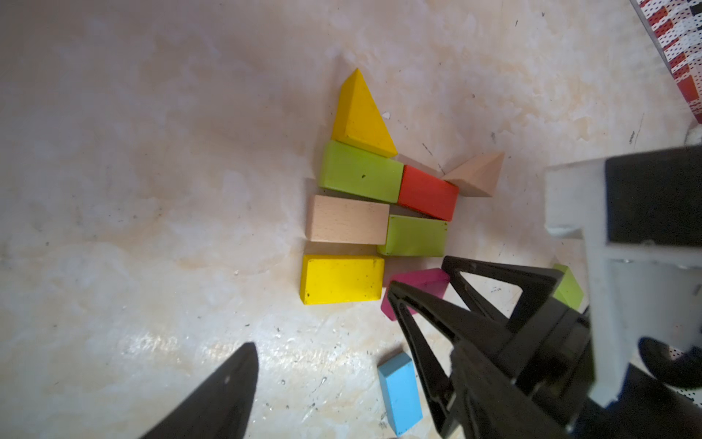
Question: If a person described the tan triangular block @ (476, 176) as being to the left of the lime green block @ (359, 172) here, did they get it right?
Answer: no

Question: Suppose a grasp at the current spot misses the tan triangular block @ (476, 176). Seen from the camera, which side of the tan triangular block @ (476, 176) did the empty grasp land on, left or right?
Answer: left

Question: If paint floods the photo upward from the bottom, does the yellow block @ (340, 279) stay clear of it longer than the lime green block @ (359, 172)?
Answer: no

